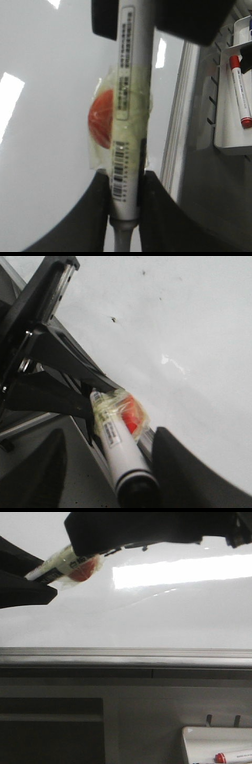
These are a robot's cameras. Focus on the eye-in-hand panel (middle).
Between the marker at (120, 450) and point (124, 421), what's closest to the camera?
the marker at (120, 450)
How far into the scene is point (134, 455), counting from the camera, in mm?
102 millimetres
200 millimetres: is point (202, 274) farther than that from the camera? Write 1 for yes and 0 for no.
1
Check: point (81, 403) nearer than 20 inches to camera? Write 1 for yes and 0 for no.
1
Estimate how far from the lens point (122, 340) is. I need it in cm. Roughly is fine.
33 centimetres
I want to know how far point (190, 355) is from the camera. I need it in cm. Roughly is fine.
27 centimetres
